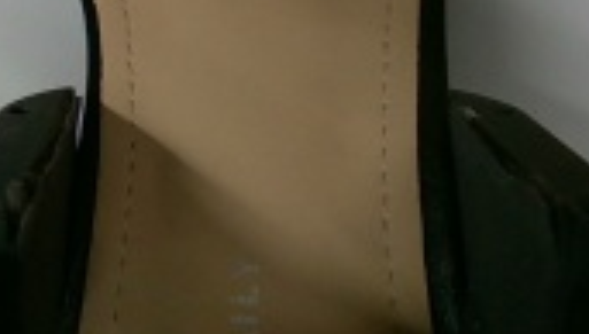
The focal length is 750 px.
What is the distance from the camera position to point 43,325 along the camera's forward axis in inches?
2.90

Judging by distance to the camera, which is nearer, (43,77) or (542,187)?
(542,187)

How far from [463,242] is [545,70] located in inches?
3.04

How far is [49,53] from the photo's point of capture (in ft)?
0.491

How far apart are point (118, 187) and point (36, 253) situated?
0.014 m

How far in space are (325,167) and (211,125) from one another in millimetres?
13

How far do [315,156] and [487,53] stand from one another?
7.9cm

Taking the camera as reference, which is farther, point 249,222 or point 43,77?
point 43,77

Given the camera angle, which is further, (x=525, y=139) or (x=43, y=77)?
(x=43, y=77)

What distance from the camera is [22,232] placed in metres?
0.067

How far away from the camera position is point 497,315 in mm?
80

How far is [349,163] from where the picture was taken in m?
0.084

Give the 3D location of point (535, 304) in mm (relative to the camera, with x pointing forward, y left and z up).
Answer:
(74, -22, -12)

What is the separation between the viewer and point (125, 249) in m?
0.082

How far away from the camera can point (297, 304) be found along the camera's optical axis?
8.1cm

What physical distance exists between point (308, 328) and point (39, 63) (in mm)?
96

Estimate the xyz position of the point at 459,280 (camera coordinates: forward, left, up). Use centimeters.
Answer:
(8.5, -1.7, -1.2)

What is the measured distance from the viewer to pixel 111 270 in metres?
0.081

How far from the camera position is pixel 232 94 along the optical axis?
0.277 ft

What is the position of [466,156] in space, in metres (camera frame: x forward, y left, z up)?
(0.086, -0.019, 0.001)

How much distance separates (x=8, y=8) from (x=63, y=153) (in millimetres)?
83
